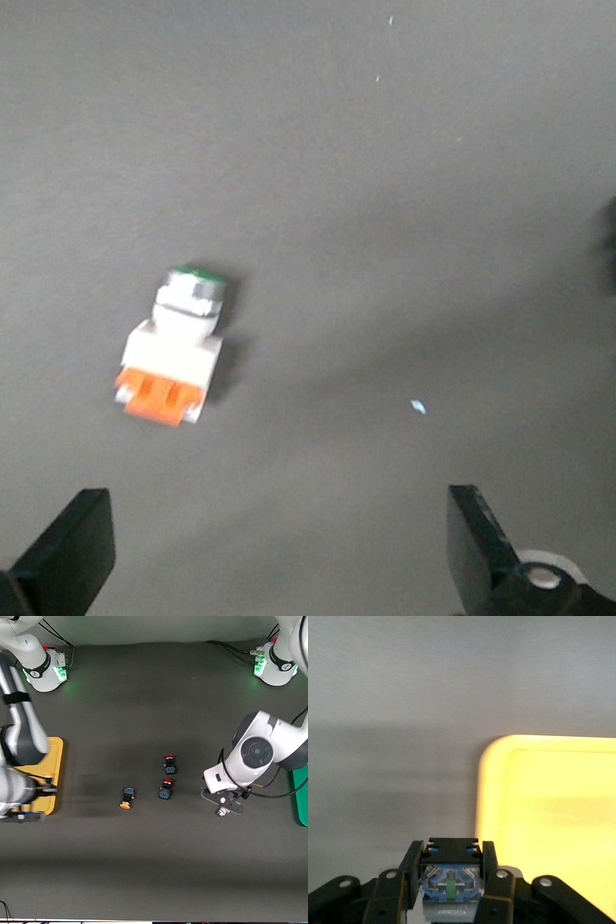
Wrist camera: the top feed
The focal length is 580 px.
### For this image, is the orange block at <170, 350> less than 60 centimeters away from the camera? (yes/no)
yes

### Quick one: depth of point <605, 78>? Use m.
0.259 meters

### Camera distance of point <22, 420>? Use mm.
278 millimeters

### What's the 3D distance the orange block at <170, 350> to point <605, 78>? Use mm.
229 millimeters

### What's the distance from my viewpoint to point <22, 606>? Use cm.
10.0 centimeters

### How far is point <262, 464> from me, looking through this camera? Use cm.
28.6 centimeters

